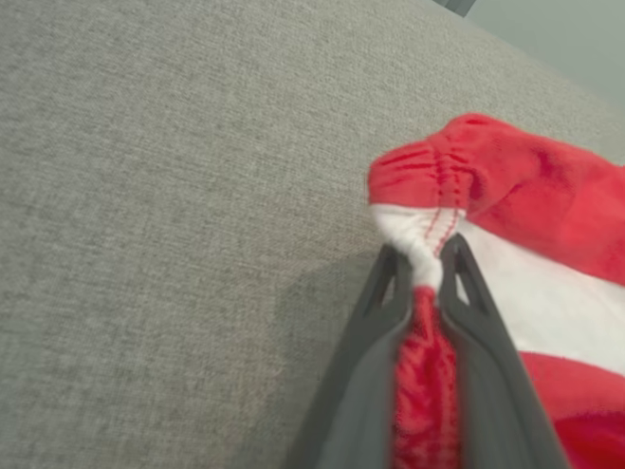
1. What distance separates pixel column 84, row 243 from the camera (cm)? A rough figure will do. Use a full sentence.
The distance between the lens and pixel column 84, row 243 is 13 cm.
2. Report the depth value at pixel column 90, row 241. (in cm) A rough figure will do. Use a full sentence.
The distance from the camera to pixel column 90, row 241 is 13 cm.
3. Estimate the true distance between pixel column 51, row 463 and pixel column 299, row 46. (in cm) A rough figure will do. Use a full sentence.
The distance separating pixel column 51, row 463 and pixel column 299, row 46 is roughly 17 cm.
4. Depth to pixel column 121, row 126, please. (in cm) A rough figure will do. Use a full sentence.
The image puts pixel column 121, row 126 at a depth of 15 cm.
